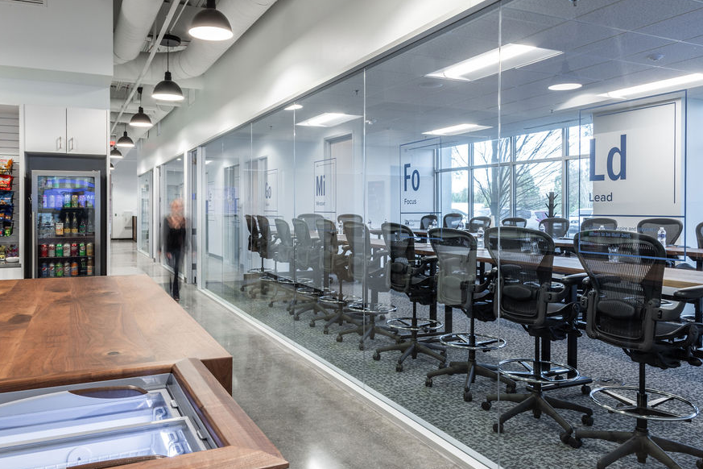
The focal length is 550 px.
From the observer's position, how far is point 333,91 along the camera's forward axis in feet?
15.1

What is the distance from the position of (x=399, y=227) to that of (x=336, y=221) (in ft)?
3.27

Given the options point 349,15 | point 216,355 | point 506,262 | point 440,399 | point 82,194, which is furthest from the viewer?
point 82,194

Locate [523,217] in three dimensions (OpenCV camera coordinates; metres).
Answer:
(0.88, -0.09, 2.85)

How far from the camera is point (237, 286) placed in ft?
24.3

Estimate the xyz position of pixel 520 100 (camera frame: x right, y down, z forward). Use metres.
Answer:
(0.84, -0.67, 2.77)

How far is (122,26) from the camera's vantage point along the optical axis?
6146mm

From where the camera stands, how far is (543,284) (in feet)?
10.1

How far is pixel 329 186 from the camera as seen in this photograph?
15.6ft

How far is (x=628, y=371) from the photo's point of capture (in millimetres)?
3022

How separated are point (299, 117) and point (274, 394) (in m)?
2.62

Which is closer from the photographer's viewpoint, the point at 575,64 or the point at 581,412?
the point at 575,64

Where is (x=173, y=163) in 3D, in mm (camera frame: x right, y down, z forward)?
(-3666, -1465, 11124)

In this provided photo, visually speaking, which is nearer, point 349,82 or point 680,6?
point 680,6

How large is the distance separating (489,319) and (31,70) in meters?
5.14

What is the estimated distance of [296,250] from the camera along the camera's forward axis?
571cm

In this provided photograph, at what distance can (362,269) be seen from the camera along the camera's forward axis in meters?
4.44

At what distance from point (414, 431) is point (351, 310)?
4.54ft

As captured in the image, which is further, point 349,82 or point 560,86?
point 349,82

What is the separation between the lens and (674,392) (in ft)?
12.1

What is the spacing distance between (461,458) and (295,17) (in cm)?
412

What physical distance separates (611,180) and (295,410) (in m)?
2.43

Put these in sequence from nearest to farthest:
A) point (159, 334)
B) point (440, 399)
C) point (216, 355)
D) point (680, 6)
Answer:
point (216, 355), point (159, 334), point (680, 6), point (440, 399)
